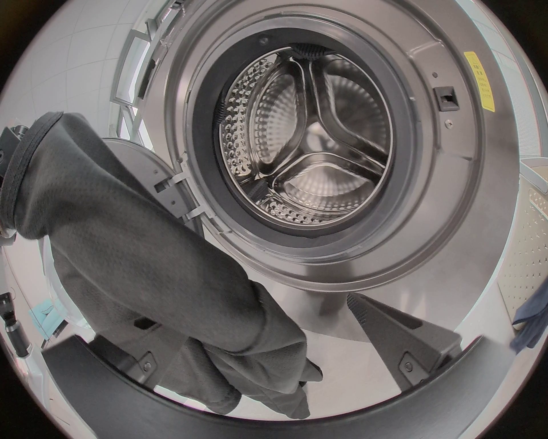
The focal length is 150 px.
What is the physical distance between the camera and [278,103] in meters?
0.384

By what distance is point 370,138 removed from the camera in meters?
0.315

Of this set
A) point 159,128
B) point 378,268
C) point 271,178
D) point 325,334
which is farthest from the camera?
point 271,178

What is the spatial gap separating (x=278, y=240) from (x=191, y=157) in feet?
0.709

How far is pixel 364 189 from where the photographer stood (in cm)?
38.5

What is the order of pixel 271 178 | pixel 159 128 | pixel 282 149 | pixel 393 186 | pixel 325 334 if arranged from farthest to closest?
1. pixel 271 178
2. pixel 282 149
3. pixel 325 334
4. pixel 159 128
5. pixel 393 186

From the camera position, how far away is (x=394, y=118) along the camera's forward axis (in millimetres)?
89

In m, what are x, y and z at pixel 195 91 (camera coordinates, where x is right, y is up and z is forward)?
(-0.114, 0.184, 0.156)

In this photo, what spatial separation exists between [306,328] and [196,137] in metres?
0.519

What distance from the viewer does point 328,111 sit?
0.319 m

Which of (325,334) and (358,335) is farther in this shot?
(325,334)

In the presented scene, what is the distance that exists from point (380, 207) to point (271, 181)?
0.442 meters

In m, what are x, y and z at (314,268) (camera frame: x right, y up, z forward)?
(0.064, -0.079, 0.225)

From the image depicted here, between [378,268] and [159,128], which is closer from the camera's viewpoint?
[378,268]

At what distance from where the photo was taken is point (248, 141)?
1.593ft

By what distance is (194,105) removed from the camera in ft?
0.559

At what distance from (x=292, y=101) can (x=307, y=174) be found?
23.0 centimetres

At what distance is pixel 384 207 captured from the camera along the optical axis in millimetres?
128

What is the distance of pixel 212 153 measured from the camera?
0.263 metres

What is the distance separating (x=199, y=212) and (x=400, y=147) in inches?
12.88

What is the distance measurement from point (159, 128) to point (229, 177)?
0.644 ft

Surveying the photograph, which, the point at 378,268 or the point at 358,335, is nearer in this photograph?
the point at 378,268

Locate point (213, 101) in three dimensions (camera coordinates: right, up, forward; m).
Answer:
(-0.100, 0.195, 0.196)
